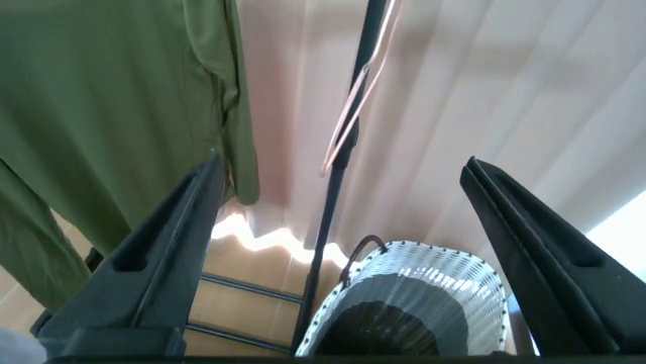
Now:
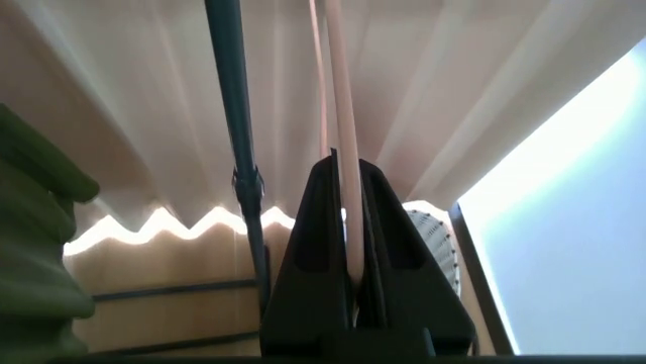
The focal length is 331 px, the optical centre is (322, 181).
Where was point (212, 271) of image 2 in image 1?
[262, 282]
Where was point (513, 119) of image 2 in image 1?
[584, 199]
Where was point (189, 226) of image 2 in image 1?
[256, 236]
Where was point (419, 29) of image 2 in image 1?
[495, 85]
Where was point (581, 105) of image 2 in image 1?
out of view
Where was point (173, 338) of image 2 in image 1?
[209, 329]
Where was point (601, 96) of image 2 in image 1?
out of view
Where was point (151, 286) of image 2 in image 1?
[208, 277]
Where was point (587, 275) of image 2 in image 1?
out of view
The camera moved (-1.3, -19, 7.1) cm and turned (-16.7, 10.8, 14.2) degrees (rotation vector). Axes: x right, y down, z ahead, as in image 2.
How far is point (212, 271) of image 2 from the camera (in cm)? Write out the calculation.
Same point in image 1: (262, 282)
Lens distortion: small
With the camera's turn undone = (262, 282) rotated by (16.7, -10.8, -14.2) degrees = (215, 205)
Parallax in y = 205 − 271 = -66 px
Pixels from centre = 205 − 181 = 24 px
Depth = (focal length × move down − pixels from centre × move ahead) / parallax = (331 × (-19) − 24 × 7.1) / (-66) = (-6289 − 170.4) / (-66) = -6459.4 / (-66) = 97.9 cm
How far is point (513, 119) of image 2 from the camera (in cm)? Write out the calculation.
Same point in image 1: (584, 199)
Lens distortion: small
With the camera's turn undone = (584, 199) rotated by (16.7, -10.8, -14.2) degrees = (491, 51)
Parallax in y = 51 − 119 = -68 px
Pixels from centre = 51 − 181 = -130 px
Depth = (focal length × move down − pixels from centre × move ahead) / parallax = (331 × (-19) − (-130) × 7.1) / (-68) = (-6289 − (-923)) / (-68) = -5366 / (-68) = 78.9 cm
